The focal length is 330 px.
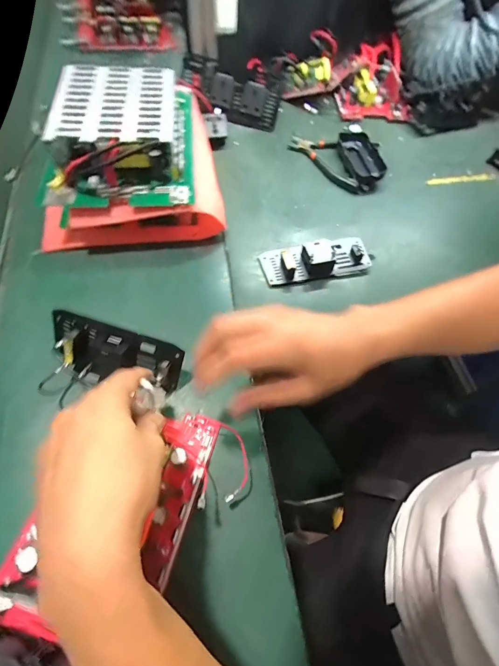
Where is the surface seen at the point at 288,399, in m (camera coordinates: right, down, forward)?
(0.031, 0.051, 0.257)

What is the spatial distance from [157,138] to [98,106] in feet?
0.330

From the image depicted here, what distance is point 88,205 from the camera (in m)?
0.396

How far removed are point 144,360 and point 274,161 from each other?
1.282ft

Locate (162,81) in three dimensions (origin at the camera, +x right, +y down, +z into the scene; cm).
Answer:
(-11.2, -32.1, 42.5)

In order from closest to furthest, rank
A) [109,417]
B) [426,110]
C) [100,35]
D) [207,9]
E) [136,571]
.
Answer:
[136,571] → [109,417] → [207,9] → [426,110] → [100,35]

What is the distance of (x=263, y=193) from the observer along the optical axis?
0.503 m

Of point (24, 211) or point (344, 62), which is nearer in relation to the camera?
point (24, 211)

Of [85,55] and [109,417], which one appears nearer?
[109,417]

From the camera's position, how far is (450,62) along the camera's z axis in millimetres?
555

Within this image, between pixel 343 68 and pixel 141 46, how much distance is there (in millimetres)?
419

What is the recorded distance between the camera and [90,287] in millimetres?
401

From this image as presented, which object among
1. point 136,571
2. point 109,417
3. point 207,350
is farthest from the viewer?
point 207,350

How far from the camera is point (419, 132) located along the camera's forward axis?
598 mm

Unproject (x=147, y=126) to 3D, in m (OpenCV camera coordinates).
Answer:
(-0.118, -0.237, 0.383)

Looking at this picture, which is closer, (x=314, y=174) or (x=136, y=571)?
(x=136, y=571)

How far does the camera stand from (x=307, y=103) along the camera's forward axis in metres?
0.603

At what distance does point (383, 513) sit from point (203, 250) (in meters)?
0.479

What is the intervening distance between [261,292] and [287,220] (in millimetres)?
136

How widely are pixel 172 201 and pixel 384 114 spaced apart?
475 millimetres

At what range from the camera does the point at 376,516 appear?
51.6 cm

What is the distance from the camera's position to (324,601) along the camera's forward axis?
0.480 metres

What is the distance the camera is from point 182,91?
506 millimetres
